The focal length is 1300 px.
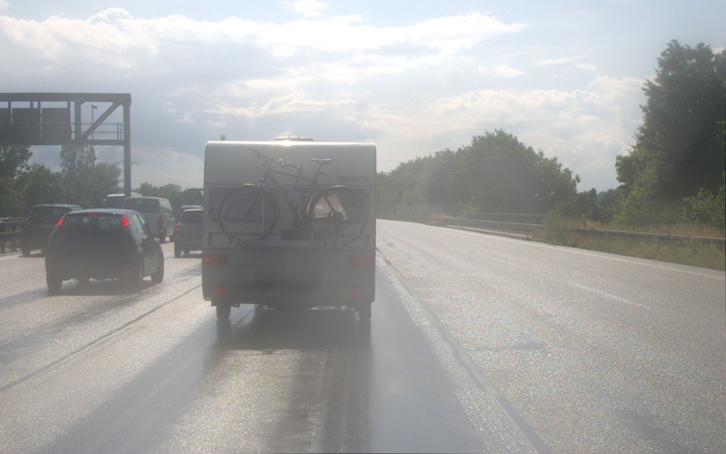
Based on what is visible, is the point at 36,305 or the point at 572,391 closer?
the point at 572,391

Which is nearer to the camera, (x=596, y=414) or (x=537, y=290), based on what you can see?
(x=596, y=414)

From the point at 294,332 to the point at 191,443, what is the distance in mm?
7324

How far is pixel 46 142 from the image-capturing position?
7369 cm

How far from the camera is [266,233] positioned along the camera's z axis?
15708mm

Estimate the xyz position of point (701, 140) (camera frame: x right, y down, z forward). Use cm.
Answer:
(1444, -345, 5477)

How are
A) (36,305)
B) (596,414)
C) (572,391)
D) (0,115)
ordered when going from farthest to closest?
(0,115), (36,305), (572,391), (596,414)

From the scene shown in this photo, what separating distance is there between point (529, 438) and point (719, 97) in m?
49.0

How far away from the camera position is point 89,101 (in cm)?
7366

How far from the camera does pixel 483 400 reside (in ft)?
34.1

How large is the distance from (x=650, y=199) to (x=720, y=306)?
43.3m

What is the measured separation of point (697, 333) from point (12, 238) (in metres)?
29.4

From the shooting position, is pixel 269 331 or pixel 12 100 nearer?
pixel 269 331

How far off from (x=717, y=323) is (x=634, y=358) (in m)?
4.67

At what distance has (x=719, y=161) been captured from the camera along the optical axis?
56089mm

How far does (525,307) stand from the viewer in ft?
66.1

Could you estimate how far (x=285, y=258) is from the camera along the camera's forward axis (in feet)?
51.3

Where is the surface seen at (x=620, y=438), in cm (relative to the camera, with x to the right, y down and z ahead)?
(173, 143, 864)

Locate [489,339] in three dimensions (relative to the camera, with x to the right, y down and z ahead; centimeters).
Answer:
(150, 135, 1510)

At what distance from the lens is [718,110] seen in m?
54.2

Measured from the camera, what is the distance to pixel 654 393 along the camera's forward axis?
35.3 feet

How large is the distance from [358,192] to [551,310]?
202 inches

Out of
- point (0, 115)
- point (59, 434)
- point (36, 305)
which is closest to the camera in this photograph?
point (59, 434)
